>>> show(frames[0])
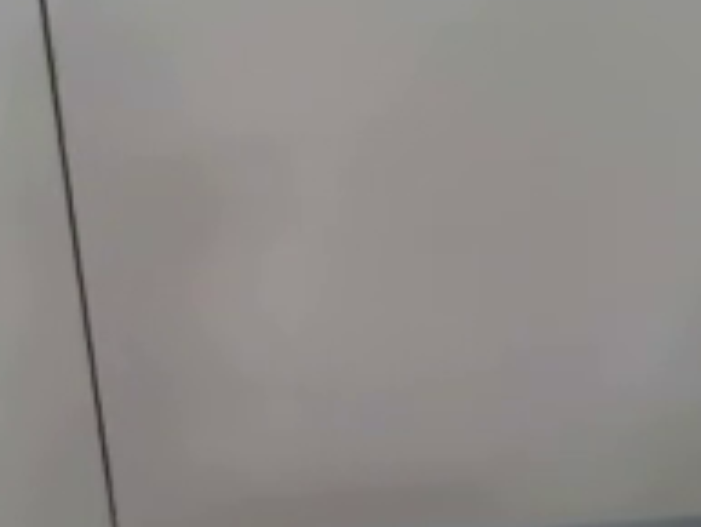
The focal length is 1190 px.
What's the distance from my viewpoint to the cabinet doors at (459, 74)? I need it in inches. 23.2
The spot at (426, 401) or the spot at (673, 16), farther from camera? spot at (426, 401)
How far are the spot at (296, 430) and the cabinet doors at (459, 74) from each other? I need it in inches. 10.5
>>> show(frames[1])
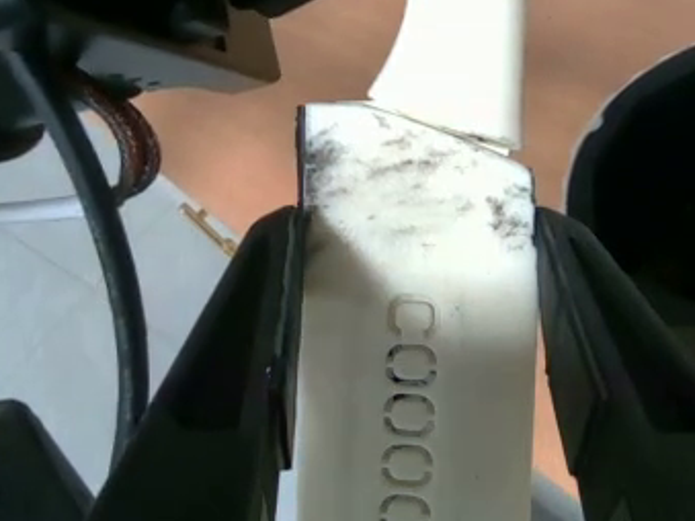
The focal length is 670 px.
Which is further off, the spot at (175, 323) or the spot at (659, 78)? spot at (175, 323)
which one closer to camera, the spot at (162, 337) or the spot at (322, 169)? spot at (322, 169)
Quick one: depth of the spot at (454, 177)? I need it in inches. 5.2
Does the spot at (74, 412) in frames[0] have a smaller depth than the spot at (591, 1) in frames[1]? Nope
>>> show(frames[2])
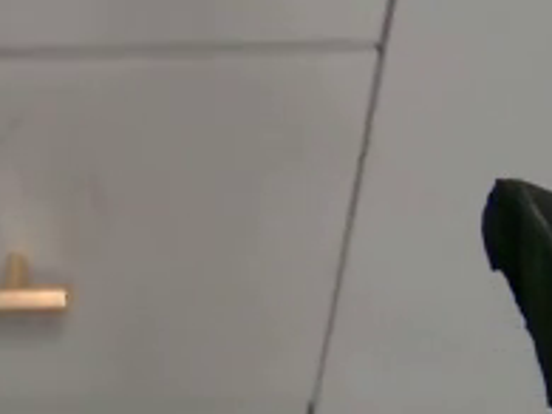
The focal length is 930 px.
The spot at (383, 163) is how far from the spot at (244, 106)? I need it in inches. 3.2
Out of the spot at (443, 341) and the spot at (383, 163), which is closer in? spot at (383, 163)
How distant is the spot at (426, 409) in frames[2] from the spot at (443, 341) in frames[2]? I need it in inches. 2.8
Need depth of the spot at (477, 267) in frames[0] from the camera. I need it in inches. 26.5
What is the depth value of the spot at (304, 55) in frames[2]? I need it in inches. 16.5
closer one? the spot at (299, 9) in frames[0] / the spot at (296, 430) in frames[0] spot at (299, 9) in frames[0]
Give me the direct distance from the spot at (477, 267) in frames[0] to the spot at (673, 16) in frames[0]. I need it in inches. 6.7
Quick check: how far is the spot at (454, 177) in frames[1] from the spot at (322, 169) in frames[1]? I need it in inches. 1.0
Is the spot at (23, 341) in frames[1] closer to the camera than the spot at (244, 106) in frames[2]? Nope
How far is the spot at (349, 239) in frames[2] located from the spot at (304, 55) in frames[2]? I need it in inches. 4.8
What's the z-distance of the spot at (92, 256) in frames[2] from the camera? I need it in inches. 18.7
